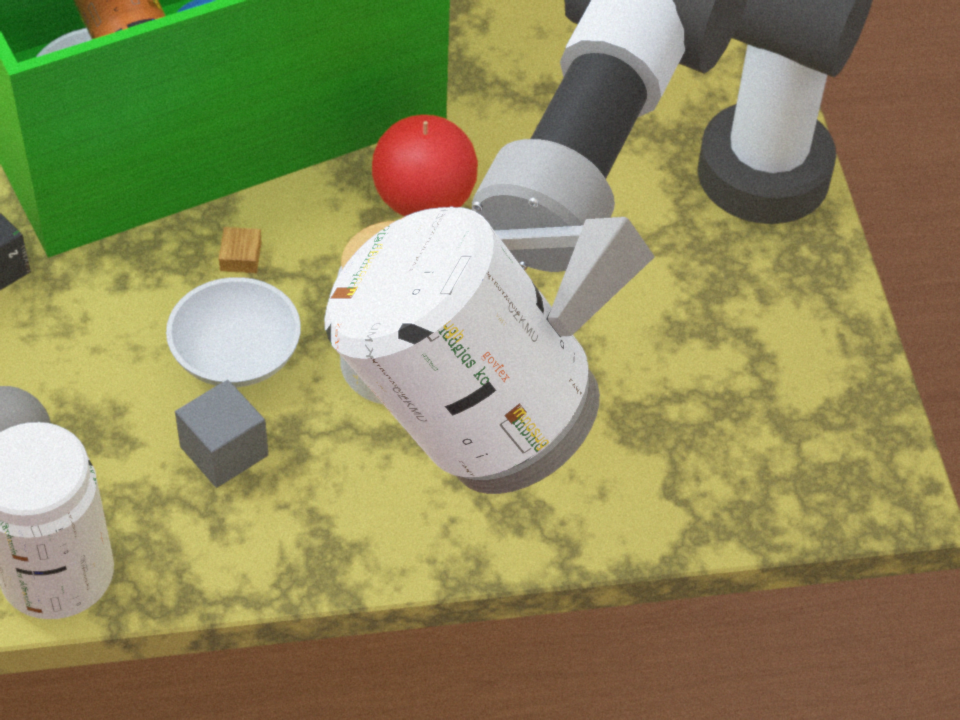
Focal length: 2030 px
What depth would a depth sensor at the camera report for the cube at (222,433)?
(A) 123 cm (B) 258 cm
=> A
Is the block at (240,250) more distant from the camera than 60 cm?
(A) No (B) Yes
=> B
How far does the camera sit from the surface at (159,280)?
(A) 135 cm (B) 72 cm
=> A
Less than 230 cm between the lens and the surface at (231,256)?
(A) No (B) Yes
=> B
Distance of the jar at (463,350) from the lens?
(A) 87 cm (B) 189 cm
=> A
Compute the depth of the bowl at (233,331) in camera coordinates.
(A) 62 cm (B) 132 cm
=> B
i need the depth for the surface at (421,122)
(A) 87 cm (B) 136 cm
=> B
